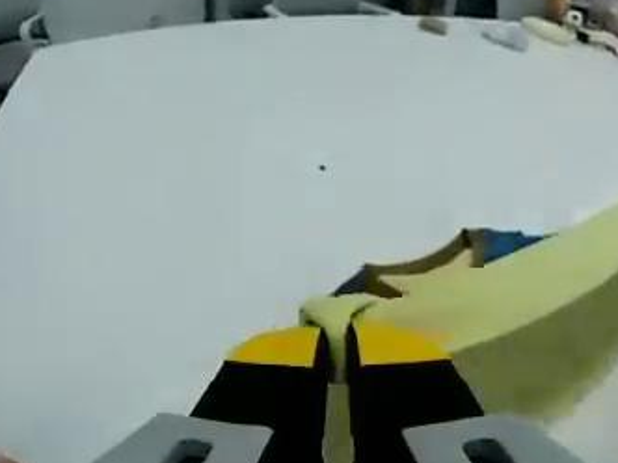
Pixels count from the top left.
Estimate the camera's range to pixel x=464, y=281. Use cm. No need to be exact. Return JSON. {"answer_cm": 14}
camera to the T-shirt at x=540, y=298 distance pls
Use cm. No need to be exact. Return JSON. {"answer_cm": 13}
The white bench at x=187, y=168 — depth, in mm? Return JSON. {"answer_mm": 442}
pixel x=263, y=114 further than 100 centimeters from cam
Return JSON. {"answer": false}
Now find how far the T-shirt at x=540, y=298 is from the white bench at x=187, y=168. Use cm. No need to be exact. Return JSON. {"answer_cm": 40}
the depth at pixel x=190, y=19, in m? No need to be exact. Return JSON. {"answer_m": 2.19}
